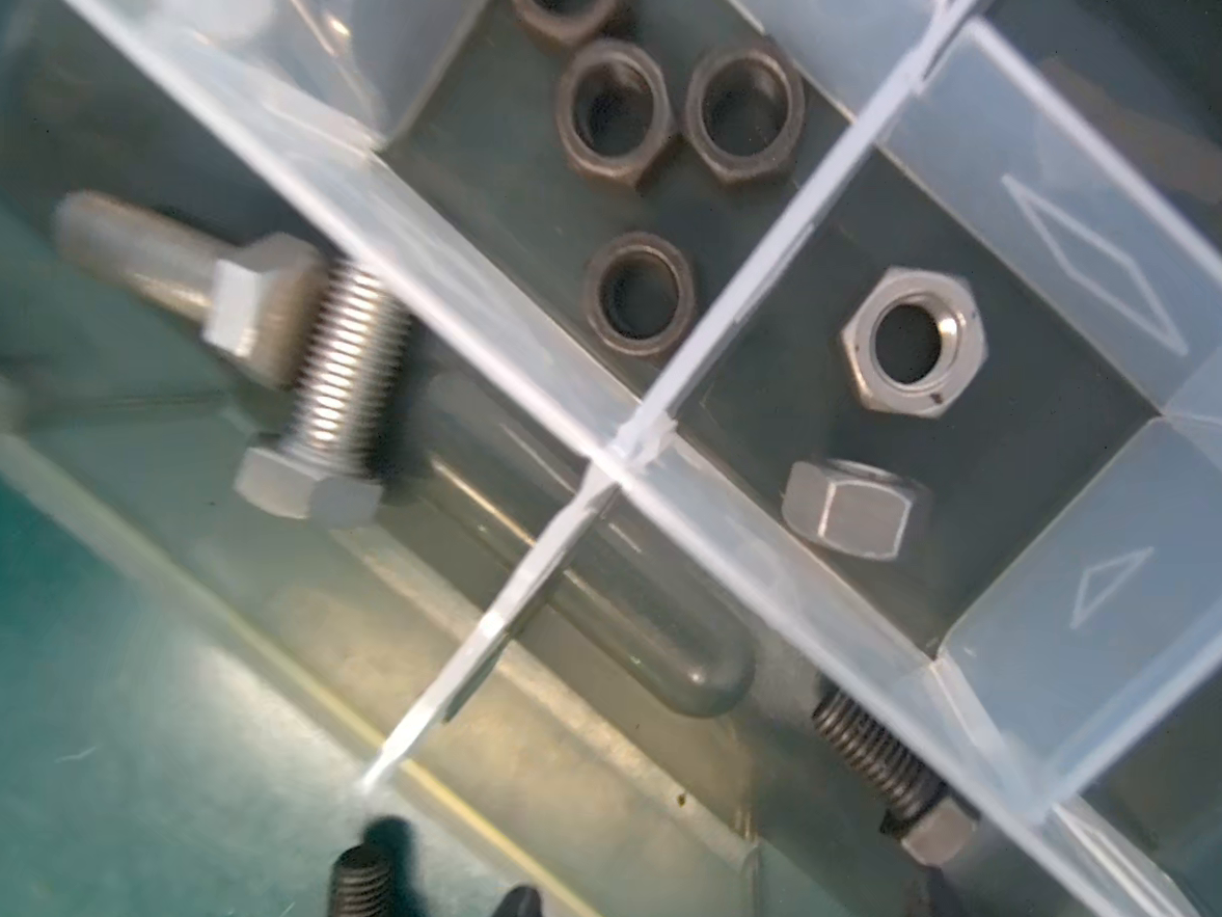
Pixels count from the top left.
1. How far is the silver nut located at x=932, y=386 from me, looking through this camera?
126 mm.
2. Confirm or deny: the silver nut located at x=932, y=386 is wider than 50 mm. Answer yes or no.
No.
